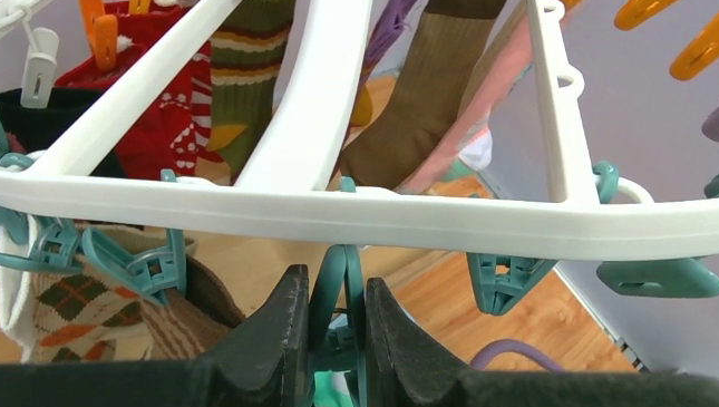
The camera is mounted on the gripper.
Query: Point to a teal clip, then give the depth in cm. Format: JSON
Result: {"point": [340, 269], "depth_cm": 12.5}
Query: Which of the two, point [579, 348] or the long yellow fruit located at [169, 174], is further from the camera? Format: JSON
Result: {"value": null}
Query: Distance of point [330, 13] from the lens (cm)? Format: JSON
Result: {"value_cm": 18.4}
